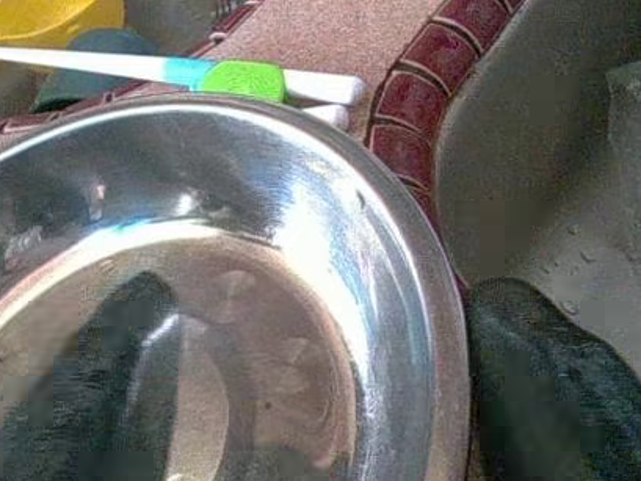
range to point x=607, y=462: 63 millimeters
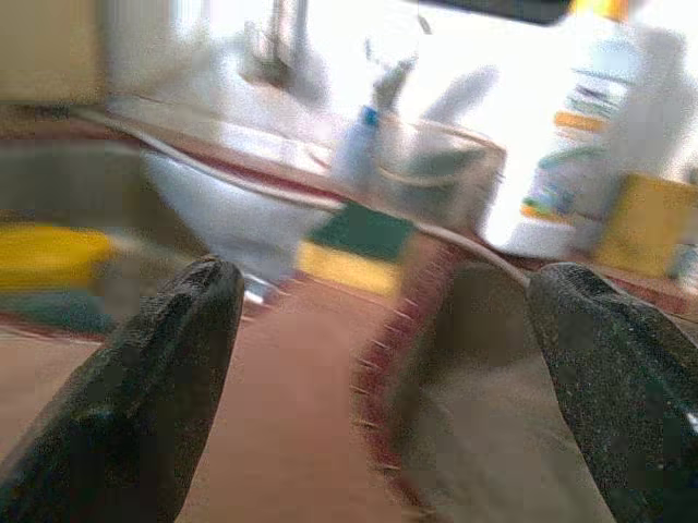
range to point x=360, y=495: 148 millimeters
